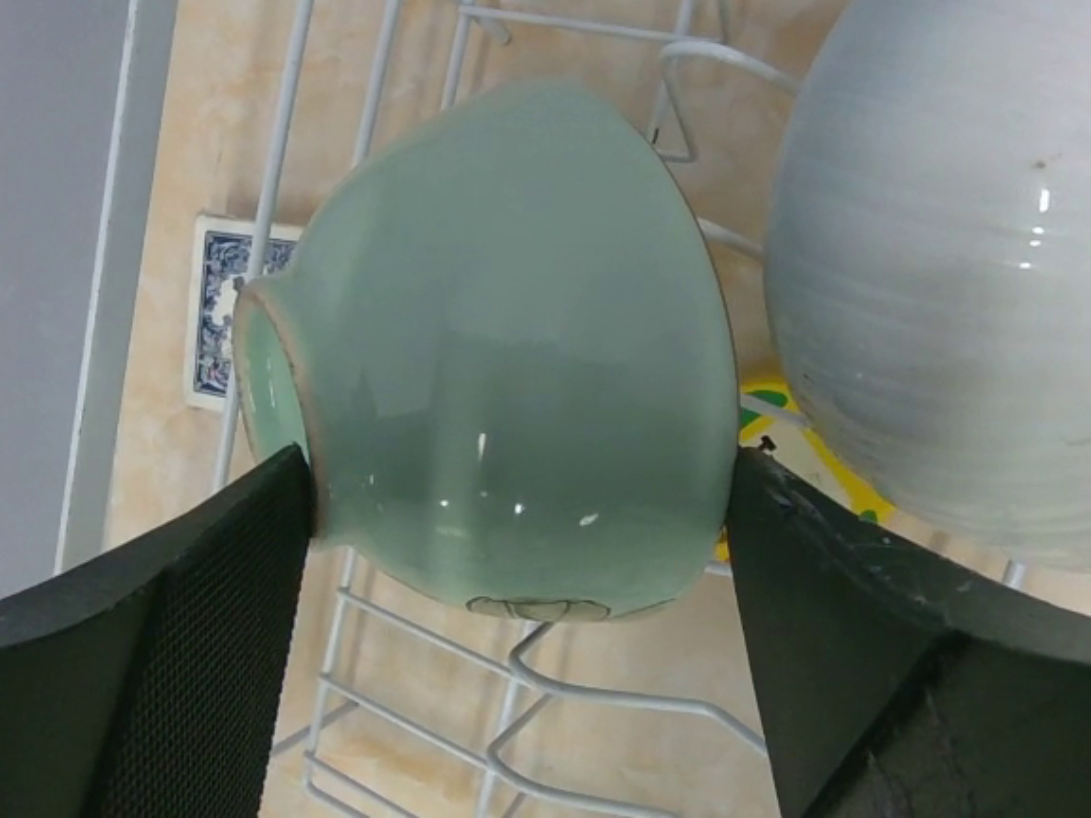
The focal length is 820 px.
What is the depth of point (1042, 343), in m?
0.10
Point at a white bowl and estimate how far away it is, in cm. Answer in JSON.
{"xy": [1031, 231], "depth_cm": 9.8}
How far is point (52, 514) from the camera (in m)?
0.36
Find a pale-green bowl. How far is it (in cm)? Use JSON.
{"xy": [500, 345], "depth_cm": 13.4}
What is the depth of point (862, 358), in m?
0.12
